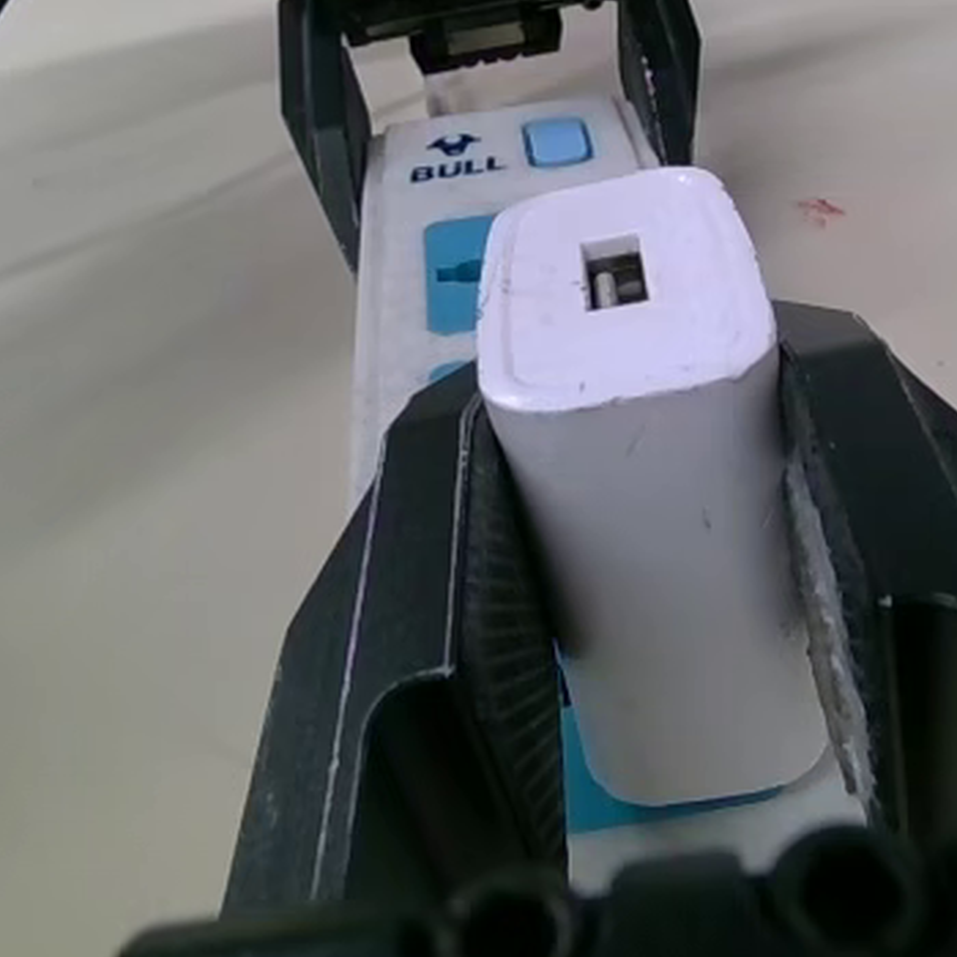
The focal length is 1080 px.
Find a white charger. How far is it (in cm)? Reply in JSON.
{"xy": [643, 414], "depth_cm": 7.6}
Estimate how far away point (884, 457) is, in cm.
6.8
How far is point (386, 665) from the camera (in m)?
0.06
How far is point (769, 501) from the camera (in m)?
0.08
